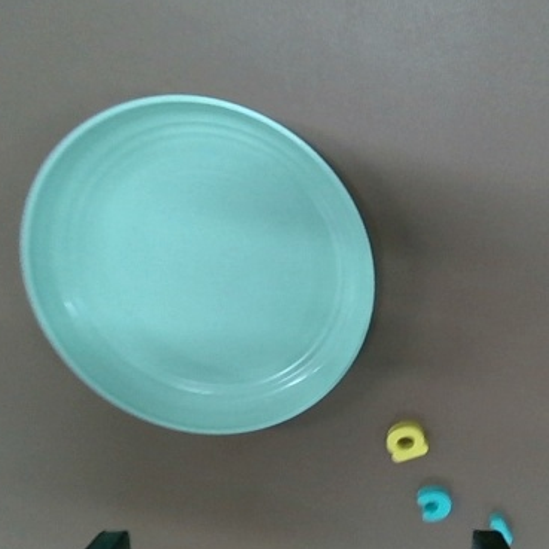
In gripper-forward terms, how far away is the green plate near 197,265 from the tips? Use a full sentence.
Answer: The gripper's remaining advance to be level with the green plate near 197,265 is 18.5 cm.
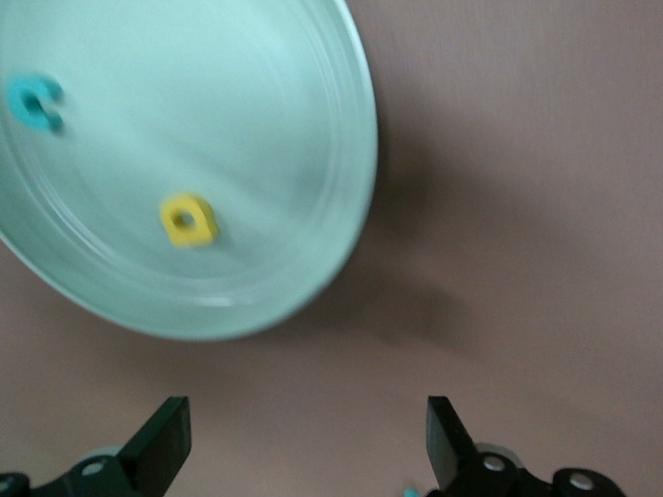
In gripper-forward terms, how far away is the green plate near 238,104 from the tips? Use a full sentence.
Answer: The gripper's remaining advance to be level with the green plate near 238,104 is 2.4 cm.
